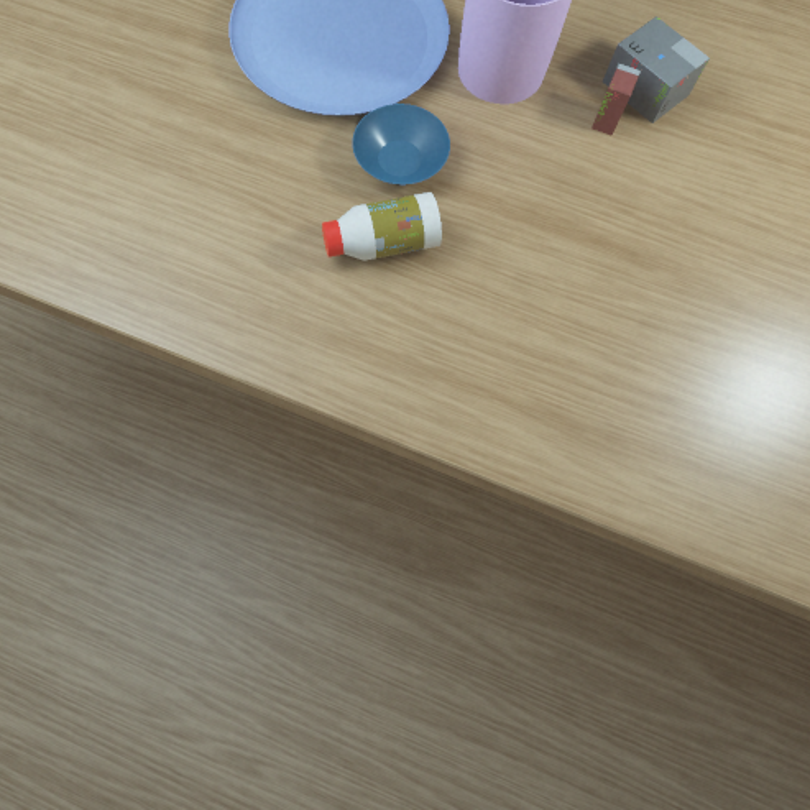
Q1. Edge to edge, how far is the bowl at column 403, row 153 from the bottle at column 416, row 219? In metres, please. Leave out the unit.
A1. 0.015

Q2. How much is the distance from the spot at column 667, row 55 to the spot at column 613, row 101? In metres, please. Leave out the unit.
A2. 0.071

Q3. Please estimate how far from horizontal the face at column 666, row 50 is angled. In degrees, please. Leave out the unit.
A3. 0

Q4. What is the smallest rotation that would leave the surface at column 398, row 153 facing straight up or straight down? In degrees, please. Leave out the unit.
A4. 0

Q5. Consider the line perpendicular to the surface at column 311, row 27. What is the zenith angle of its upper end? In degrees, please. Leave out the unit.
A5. 0

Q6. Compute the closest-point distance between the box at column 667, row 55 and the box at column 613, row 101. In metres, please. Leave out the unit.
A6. 0.012

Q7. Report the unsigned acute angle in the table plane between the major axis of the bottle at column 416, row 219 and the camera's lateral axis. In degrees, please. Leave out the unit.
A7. 14

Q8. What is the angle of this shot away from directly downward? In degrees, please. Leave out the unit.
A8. 20

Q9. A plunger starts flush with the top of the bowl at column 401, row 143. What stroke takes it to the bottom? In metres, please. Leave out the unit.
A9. 0.022

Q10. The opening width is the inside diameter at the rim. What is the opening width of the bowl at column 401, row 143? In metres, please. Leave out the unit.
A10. 0.087

